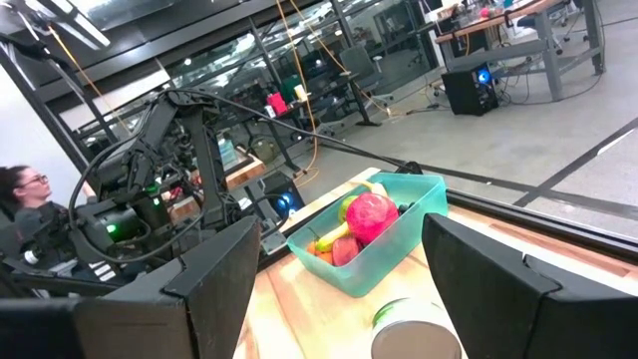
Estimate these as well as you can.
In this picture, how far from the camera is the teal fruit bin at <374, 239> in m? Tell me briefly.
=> Somewhere near 0.47m.
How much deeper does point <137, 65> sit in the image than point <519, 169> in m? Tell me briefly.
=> Approximately 2.31m.
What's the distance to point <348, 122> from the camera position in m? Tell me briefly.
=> Roughly 5.20m from the viewpoint.
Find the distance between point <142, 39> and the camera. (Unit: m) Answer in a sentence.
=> I'd estimate 4.36m.
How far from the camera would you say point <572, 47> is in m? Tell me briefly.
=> About 3.28m from the camera.
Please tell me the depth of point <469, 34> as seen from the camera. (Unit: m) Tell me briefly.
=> Looks like 3.47m.
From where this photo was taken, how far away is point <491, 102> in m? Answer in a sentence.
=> It's roughly 3.29m from the lens.
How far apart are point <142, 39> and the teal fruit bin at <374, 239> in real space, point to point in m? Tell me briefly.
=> Around 5.00m, point to point.
